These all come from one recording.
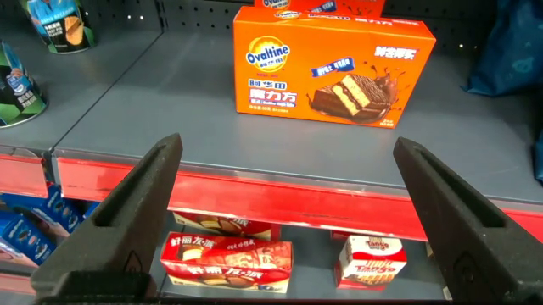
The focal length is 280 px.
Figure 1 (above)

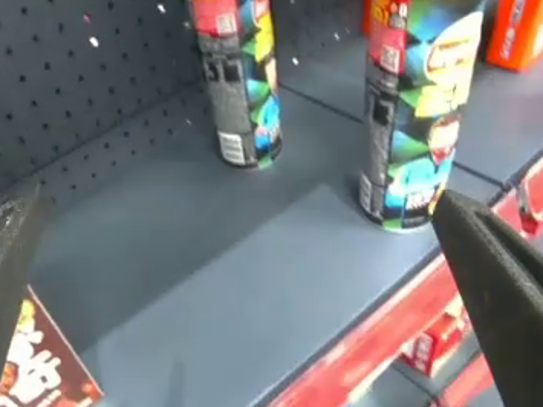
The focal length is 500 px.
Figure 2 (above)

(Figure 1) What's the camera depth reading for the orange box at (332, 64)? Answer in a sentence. As far as I can tell, the orange box at (332, 64) is 0.269 metres from the camera.
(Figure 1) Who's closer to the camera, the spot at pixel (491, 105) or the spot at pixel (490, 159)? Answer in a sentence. Between the spot at pixel (491, 105) and the spot at pixel (490, 159), the lens is nearest to the spot at pixel (490, 159).
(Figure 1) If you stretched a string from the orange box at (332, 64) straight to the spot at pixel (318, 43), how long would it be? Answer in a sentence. The spot at pixel (318, 43) lies at a distance from the orange box at (332, 64) of about 0.025 metres.
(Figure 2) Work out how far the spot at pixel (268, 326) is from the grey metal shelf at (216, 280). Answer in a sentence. The Euclidean distance from the spot at pixel (268, 326) to the grey metal shelf at (216, 280) measures 0.062 metres.
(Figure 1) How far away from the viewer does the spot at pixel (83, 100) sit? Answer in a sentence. The distance from the camera to the spot at pixel (83, 100) comes out to 0.330 metres.
